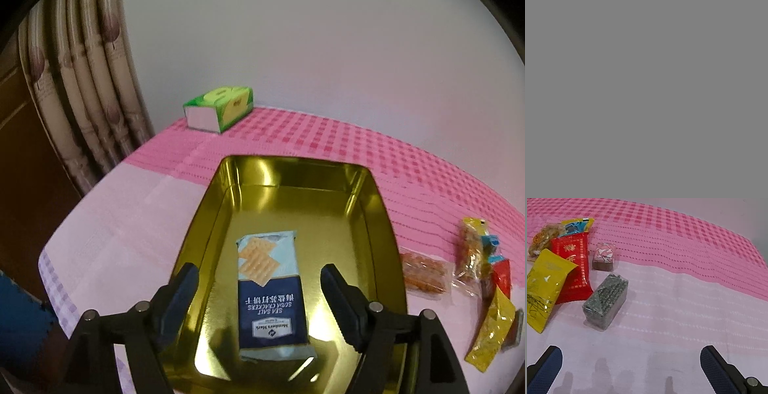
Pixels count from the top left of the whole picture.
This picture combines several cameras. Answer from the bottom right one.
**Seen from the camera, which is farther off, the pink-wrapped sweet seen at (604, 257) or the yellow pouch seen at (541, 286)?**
pink-wrapped sweet

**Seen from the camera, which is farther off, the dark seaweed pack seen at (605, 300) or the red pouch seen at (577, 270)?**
red pouch

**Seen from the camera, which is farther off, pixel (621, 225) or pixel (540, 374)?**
pixel (621, 225)

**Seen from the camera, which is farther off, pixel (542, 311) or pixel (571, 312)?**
pixel (571, 312)

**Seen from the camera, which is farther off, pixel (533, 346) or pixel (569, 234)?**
pixel (569, 234)

